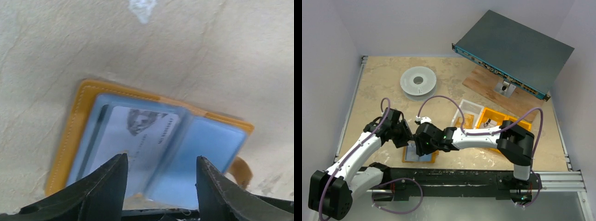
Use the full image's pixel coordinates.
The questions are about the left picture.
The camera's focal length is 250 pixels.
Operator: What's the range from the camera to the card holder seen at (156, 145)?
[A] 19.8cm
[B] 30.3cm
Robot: A
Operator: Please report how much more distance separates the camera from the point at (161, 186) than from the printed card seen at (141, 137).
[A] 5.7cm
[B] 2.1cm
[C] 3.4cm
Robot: C
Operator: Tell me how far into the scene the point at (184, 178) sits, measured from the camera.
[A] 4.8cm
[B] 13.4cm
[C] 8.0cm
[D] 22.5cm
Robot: D
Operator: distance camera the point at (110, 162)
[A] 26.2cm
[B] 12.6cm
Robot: B
